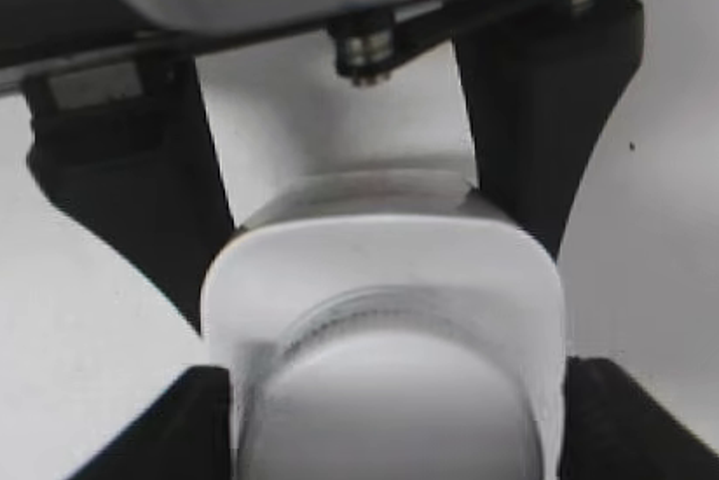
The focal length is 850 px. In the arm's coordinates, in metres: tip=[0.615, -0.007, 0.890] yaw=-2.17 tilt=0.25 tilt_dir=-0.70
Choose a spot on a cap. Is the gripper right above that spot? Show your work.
Cap: at (388, 473)
Where the gripper would land: (400, 428)
Gap right in the image ~ -0.003 m
Gap up in the image ~ 0.001 m
Image right, in the arm's axes = (cos(yaw), sin(yaw)) = (cos(-2.17), sin(-2.17)) = (-0.564, -0.826)
Image up, in the arm's axes = (-sin(yaw), cos(yaw)) = (0.826, -0.564)
Move = gap right * image right + gap up * image up = -0.003 * (-0.564, -0.826) + 0.001 * (0.826, -0.564) = (0.003, 0.002) m
Target = tip + move = (0.615, -0.007) + (0.003, 0.002) = (0.618, -0.005) m
Length of the move = sqrt(0.003**2 + 0.002**2) = 0.004 m
Lined up (within 0.02 m)? 0.004 < 0.02, so yes
